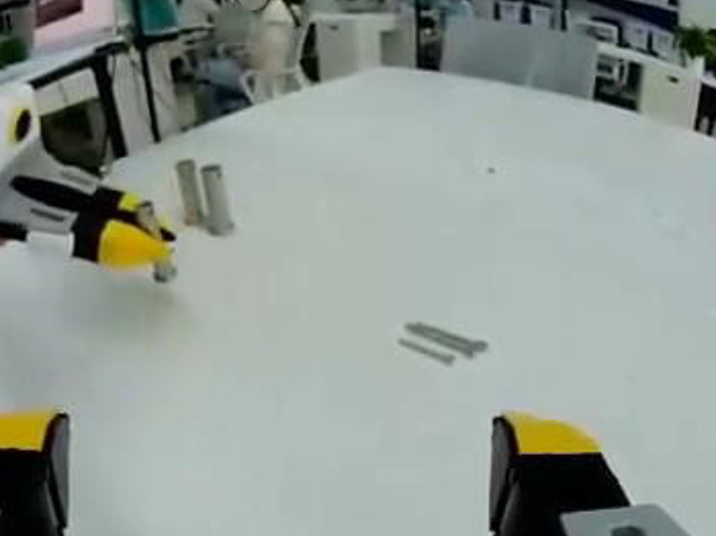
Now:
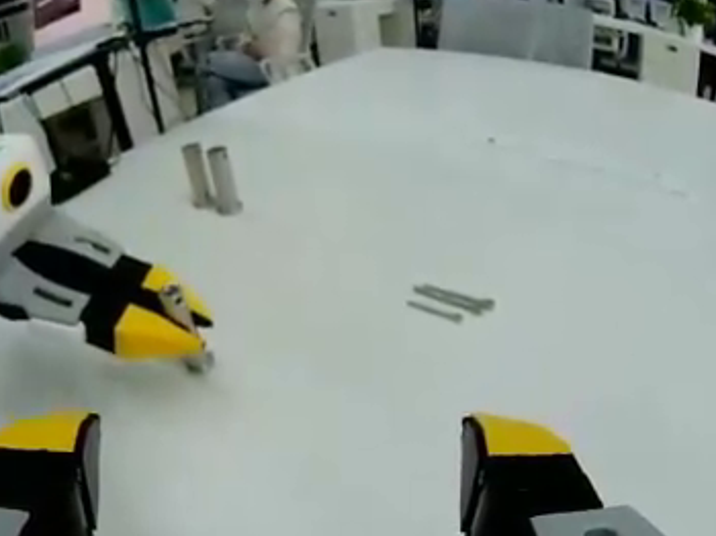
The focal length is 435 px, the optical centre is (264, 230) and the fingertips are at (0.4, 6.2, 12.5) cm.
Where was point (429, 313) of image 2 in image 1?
[420, 352]
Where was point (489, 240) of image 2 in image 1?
[485, 276]
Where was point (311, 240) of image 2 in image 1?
[303, 266]
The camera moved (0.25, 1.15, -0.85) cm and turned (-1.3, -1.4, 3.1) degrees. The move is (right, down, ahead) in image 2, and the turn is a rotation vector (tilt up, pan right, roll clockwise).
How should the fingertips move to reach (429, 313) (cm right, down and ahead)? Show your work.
Same point in image 1: (420, 352)
Lens distortion: too large to triangulate
Estimated depth ~ 26.4 cm
Right of the camera ~ 10.6 cm
Down from the camera ~ 5.3 cm
From the fingertips = (right, down, depth) - fingertips = (10.6, 5.3, 26.4) - (0.4, 6.2, 12.5) = (10.2, -0.9, 13.9) cm
Would the fingertips close on that exact spot? no
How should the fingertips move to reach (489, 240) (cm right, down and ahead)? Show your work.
Same point in image 1: (485, 276)
Lens distortion: too large to triangulate
Estimated depth ~ 31.6 cm
Right of the camera ~ 18.0 cm
Down from the camera ~ 0.8 cm
From the fingertips = (right, down, depth) - fingertips = (18.0, 0.8, 31.6) - (0.4, 6.2, 12.5) = (17.6, -5.4, 19.1) cm
Would the fingertips close on that exact spot? no
